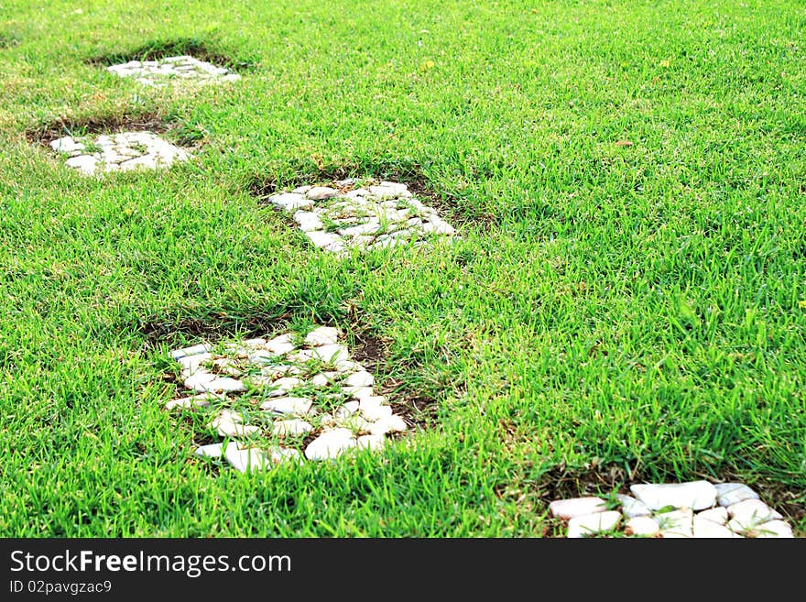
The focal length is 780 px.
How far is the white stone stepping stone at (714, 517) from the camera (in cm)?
215.8
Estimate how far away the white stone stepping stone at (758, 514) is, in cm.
215.6
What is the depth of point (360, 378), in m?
2.842
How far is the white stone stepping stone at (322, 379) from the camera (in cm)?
283.1
